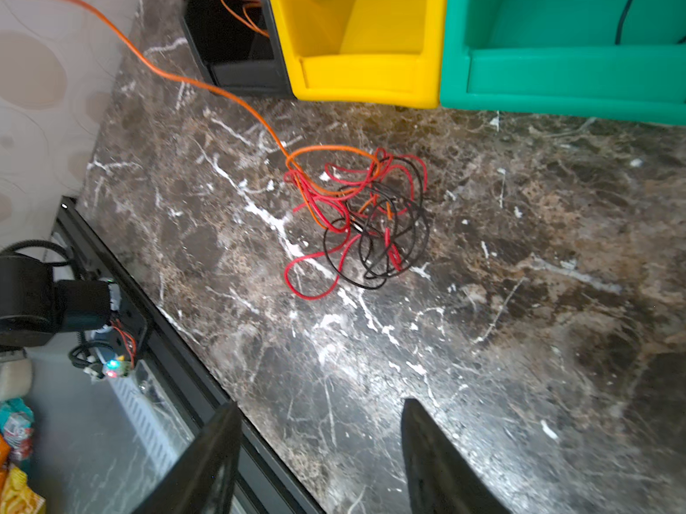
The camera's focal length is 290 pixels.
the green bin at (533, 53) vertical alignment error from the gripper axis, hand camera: Up 10 cm
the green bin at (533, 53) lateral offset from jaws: Right 11 cm
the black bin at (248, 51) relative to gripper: Left 7 cm, up 12 cm, forward 32 cm
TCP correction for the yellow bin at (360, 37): Right 4 cm, up 12 cm
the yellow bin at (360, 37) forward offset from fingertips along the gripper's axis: 24 cm
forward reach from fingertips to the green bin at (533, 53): 11 cm
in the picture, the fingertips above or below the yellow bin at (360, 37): Below
